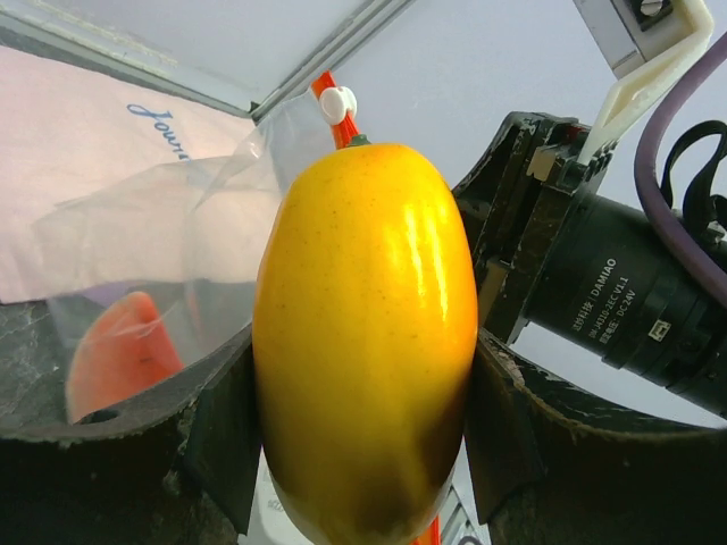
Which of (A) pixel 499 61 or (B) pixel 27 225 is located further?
(A) pixel 499 61

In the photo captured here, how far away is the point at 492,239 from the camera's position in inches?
6.63

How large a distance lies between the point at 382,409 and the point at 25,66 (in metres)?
0.529

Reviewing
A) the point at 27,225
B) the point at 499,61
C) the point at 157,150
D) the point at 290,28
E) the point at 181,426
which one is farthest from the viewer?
the point at 290,28

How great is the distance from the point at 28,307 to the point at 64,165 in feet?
0.484

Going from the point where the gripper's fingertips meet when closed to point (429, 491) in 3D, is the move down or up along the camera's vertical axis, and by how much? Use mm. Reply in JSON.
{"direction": "down", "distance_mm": 32}

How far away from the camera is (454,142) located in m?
0.692

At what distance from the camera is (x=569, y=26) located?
2.015 ft

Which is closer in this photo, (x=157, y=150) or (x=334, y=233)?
(x=334, y=233)

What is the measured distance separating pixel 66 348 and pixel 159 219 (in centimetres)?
17.5

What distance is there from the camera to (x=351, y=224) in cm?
9.3

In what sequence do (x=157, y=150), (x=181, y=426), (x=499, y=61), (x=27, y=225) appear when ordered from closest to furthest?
(x=181, y=426), (x=27, y=225), (x=157, y=150), (x=499, y=61)

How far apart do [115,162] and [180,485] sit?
0.473m

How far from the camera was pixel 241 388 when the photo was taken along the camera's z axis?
10.9 cm

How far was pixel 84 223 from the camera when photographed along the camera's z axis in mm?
407

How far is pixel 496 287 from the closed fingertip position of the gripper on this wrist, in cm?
5.3

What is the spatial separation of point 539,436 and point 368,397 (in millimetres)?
34

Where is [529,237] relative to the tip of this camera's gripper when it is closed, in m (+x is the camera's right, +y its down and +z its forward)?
(0.056, -0.031, 0.000)

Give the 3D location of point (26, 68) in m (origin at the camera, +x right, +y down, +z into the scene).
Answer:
(-0.335, -0.198, 0.427)

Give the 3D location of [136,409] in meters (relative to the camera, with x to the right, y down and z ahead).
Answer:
(-0.042, 0.025, 0.079)

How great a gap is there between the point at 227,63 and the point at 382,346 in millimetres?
750

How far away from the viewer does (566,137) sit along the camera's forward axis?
160 mm

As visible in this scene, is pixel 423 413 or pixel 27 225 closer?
pixel 423 413

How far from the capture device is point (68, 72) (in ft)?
1.522

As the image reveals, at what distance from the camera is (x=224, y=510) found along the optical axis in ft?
0.314

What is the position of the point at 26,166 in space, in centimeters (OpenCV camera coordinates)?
(-30.2, -9.3, 38.5)

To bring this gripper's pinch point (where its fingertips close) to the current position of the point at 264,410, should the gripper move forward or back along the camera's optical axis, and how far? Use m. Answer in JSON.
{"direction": "back", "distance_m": 0.042}
